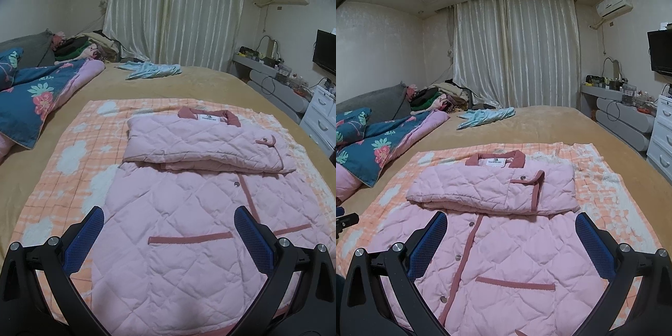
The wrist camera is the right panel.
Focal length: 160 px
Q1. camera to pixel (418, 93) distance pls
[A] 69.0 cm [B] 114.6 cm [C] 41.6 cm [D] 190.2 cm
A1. D

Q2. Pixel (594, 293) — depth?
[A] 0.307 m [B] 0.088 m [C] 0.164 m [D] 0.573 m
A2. C

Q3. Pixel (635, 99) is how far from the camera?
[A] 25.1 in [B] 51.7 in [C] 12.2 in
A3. B

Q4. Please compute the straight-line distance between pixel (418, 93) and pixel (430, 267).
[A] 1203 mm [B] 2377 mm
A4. B

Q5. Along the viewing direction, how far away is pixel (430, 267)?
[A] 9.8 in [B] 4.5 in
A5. A

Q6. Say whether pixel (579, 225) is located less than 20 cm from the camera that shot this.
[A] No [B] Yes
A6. B

